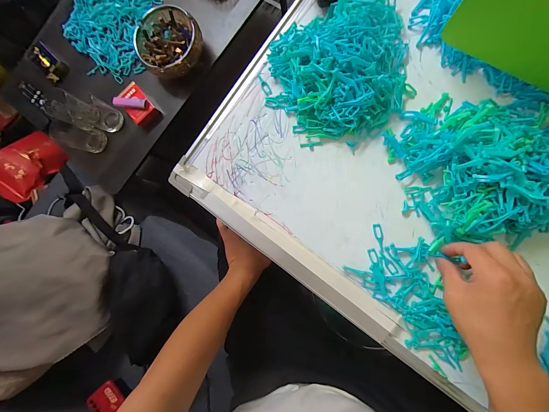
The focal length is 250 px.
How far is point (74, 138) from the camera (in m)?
0.550
